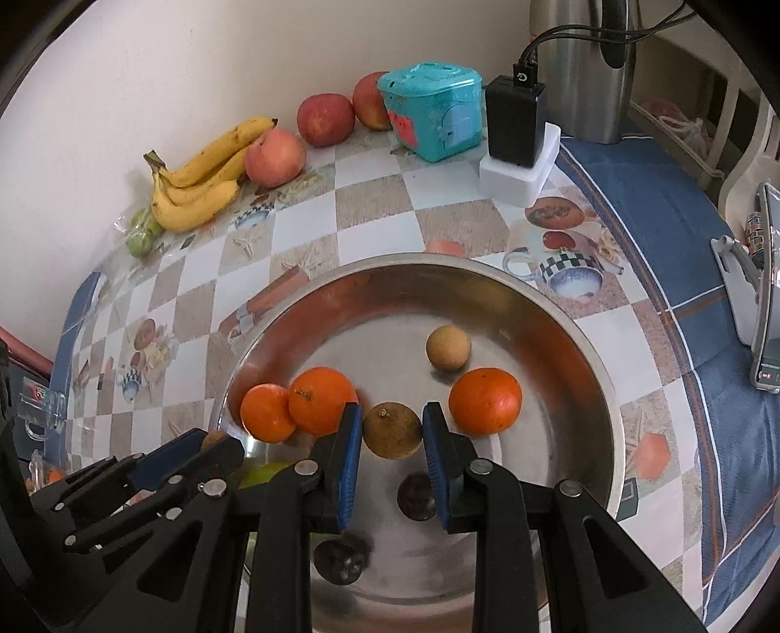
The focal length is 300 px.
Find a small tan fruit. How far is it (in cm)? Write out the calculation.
Location: (447, 347)
Endpoints: (448, 325), (448, 373)
Apparent span = 373 − 325 = 48 px
Actual span ≈ 2.7 cm
Depth = focal length × actual span ÷ apparent span = 300 × 2.7 ÷ 48 = 16.9 cm
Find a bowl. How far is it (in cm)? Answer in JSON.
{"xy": [419, 261], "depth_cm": 17.0}
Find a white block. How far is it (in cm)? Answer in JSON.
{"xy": [509, 180], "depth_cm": 19.5}
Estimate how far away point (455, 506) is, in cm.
6.7
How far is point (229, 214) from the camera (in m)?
0.308
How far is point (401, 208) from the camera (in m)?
0.234
